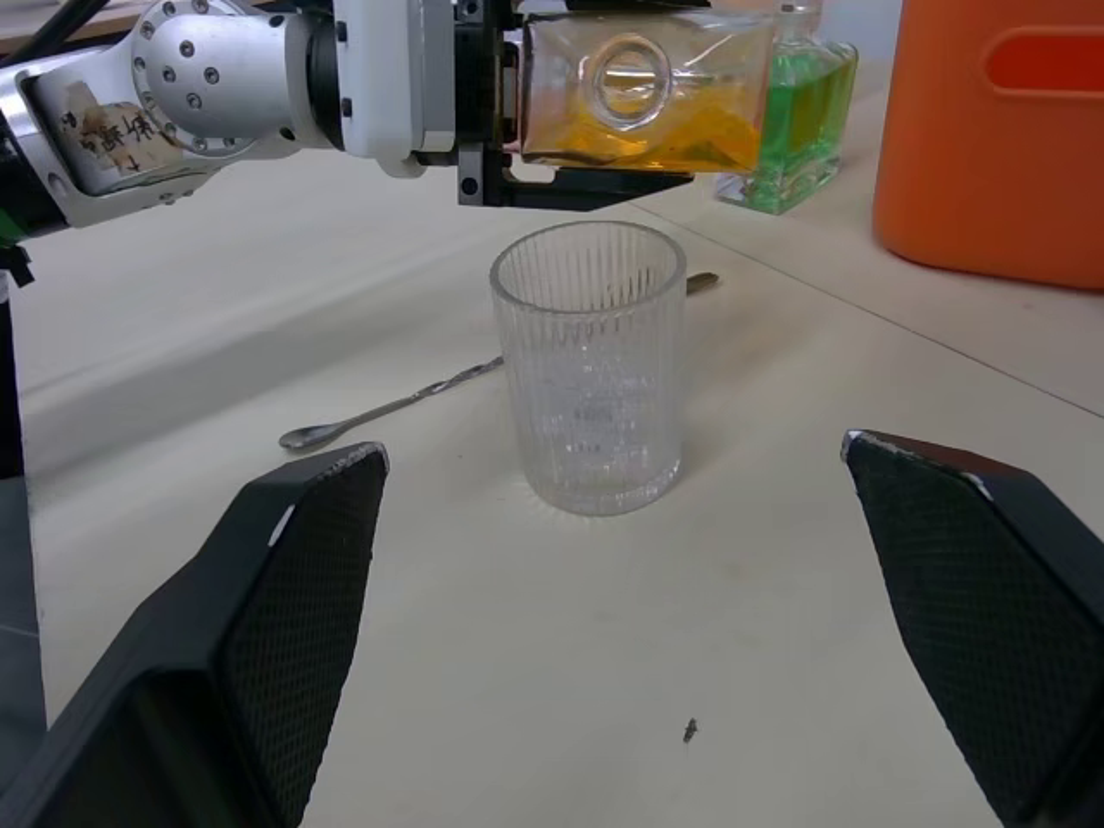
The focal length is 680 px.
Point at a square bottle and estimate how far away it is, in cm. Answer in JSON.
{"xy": [642, 95], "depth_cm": 22.5}
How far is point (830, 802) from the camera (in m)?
0.178
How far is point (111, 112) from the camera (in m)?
0.249
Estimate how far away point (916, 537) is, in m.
0.085
